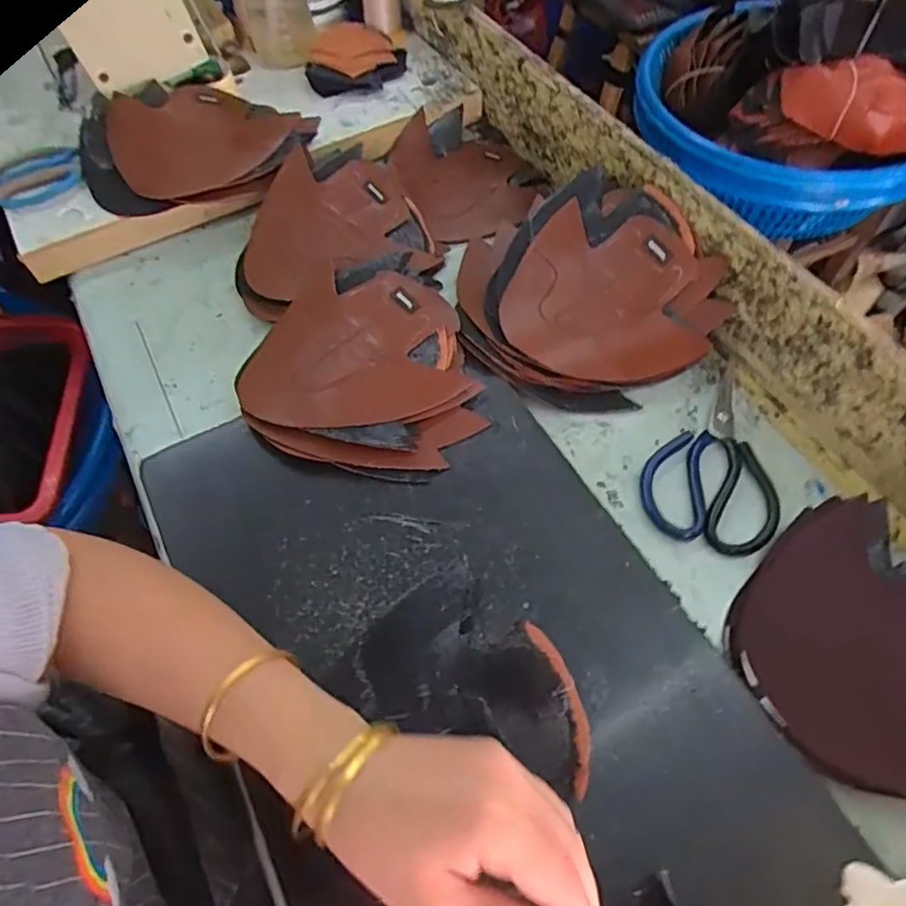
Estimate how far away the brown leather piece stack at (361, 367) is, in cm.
51.6
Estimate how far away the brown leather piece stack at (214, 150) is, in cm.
68.5
